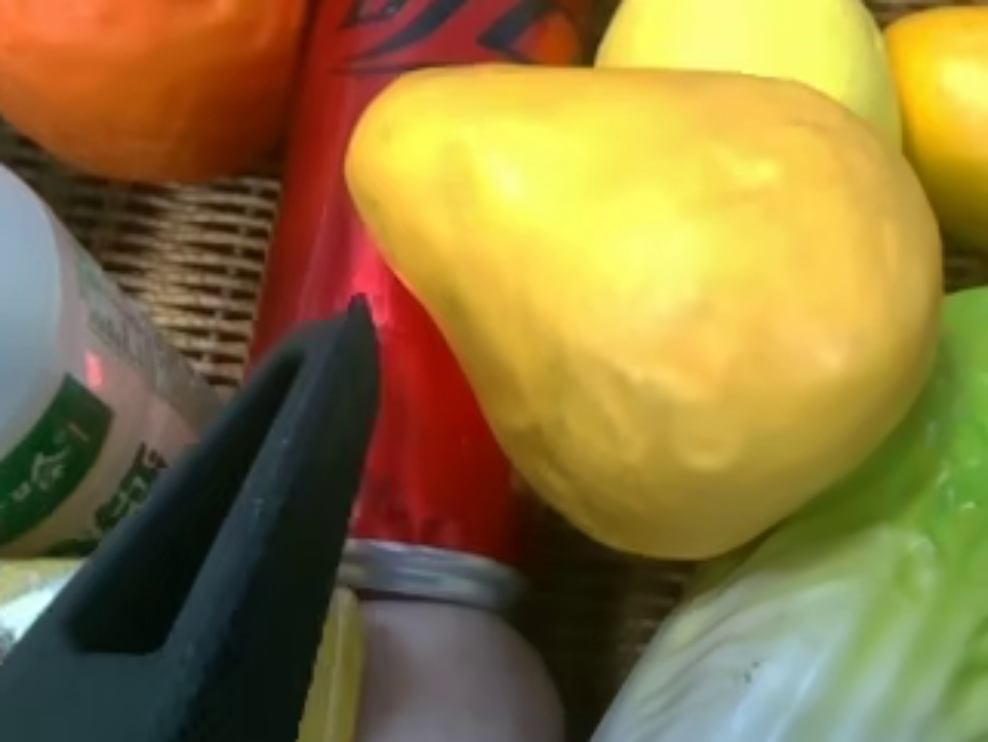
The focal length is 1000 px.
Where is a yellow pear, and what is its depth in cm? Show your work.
Position in the image: (654, 229)
Endpoints: (558, 68), (818, 486)
Size in pixels = √((818 − 558)² + (486 − 68)²) = 492 px
Actual size ≈ 6.8 cm
Depth = focal length × actual size ÷ size in pixels = 1000 × 6.8 ÷ 492 = 13.8 cm
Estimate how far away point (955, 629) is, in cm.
13.5
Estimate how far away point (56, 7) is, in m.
0.171
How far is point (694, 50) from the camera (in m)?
0.187
